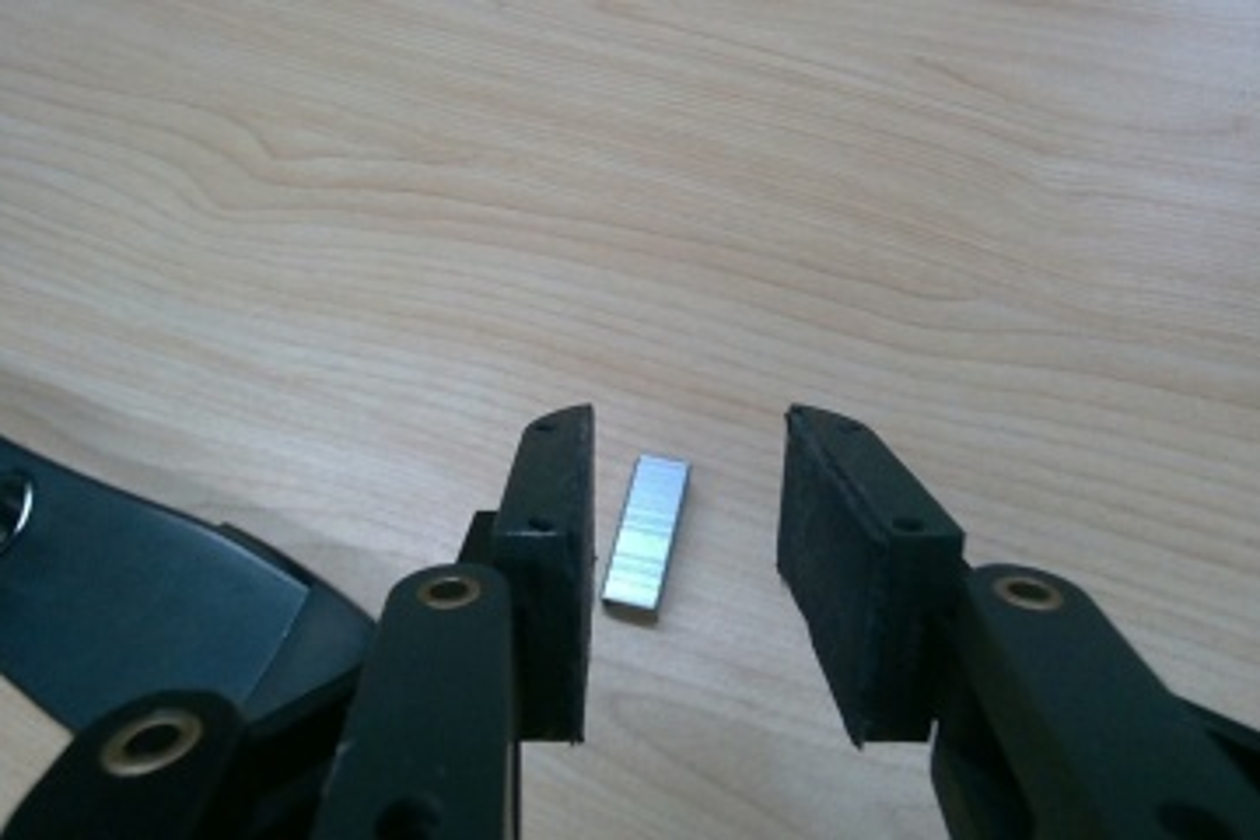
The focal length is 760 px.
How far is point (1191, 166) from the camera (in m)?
0.22
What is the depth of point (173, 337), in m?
0.22
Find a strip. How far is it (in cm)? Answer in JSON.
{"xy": [649, 533], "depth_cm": 16.8}
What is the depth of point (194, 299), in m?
0.23
